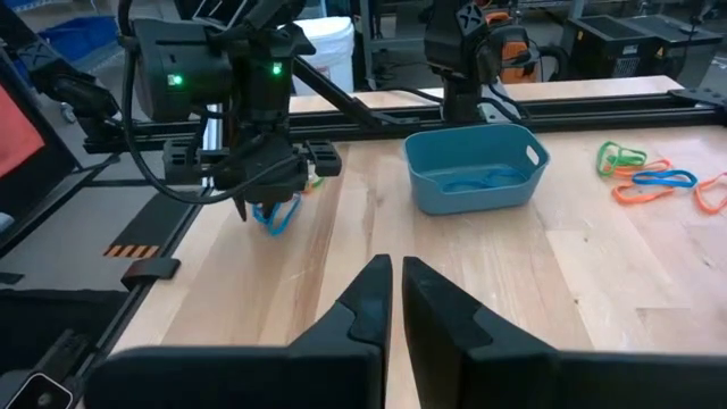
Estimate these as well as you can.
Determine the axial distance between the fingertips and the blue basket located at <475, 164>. 0.378 m.
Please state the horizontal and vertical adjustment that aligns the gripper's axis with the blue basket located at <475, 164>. Shift 0.134 m to the right and 0.063 m down.
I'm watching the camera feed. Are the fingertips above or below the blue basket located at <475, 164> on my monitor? The fingertips appear below the blue basket located at <475, 164> in the 2D image.
